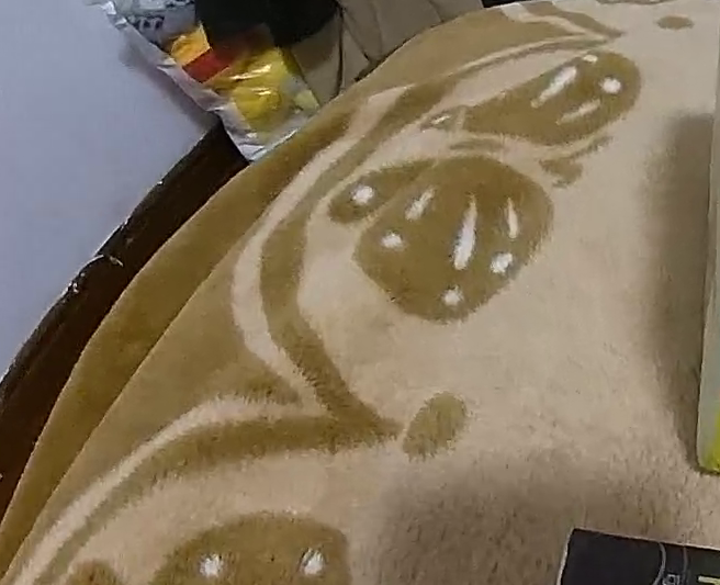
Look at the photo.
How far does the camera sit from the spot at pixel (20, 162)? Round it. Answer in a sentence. The estimated depth of the spot at pixel (20, 162) from the camera is 36 in.
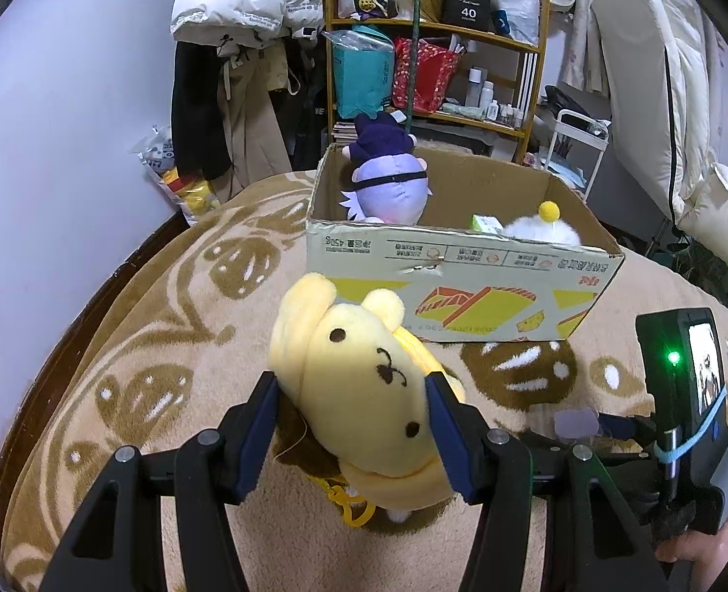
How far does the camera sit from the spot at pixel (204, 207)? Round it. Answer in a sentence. The estimated depth of the spot at pixel (204, 207) from the camera is 37 in.
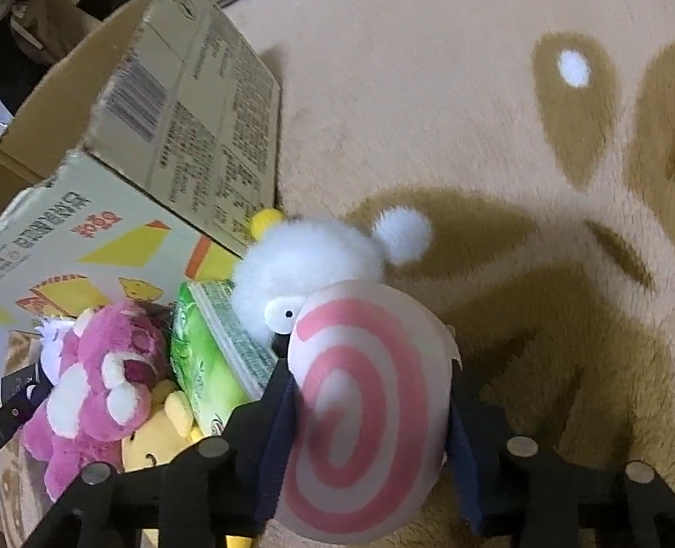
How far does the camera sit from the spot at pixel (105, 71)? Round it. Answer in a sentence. The estimated depth of the spot at pixel (105, 71) from the camera is 8 in.
